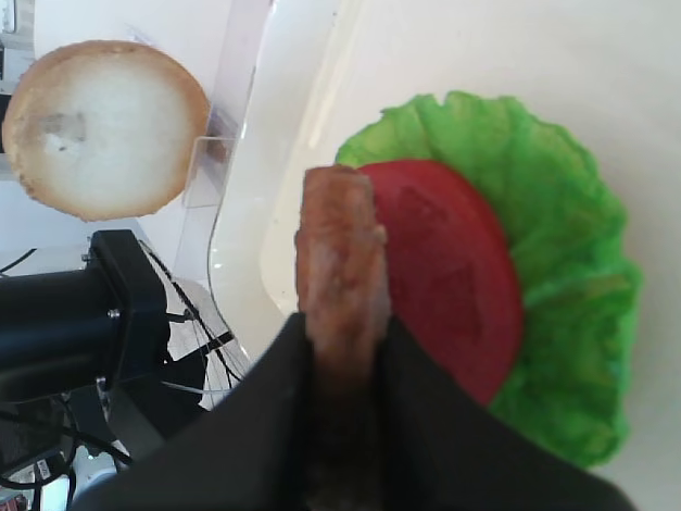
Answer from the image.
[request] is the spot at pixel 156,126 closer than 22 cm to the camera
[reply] no
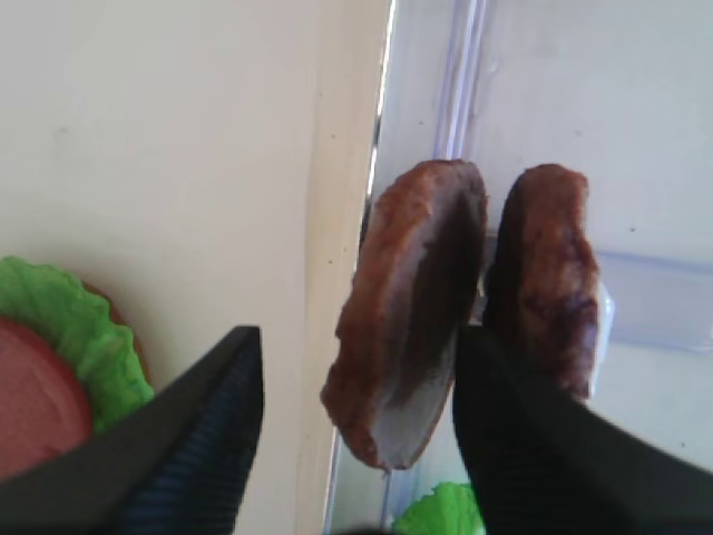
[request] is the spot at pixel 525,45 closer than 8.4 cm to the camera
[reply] no
